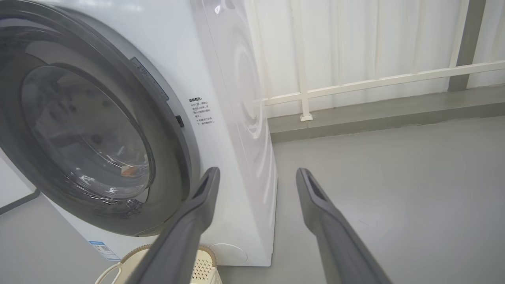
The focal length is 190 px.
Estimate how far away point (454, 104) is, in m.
0.892
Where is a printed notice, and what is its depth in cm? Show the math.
Location: (200, 109)
Opposite edges: (197, 97), (203, 125)
Size in the image = sqrt((203 - 197)^2 + (125 - 97)^2) = 29 px
True size: about 4.6 cm
Distance from the camera = focal length * true size / size in the image = 190 * 4.6 / 29 = 30.1 cm
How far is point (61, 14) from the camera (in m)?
0.233
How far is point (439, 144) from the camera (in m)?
0.788
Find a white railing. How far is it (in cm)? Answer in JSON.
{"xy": [344, 88], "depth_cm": 99.0}
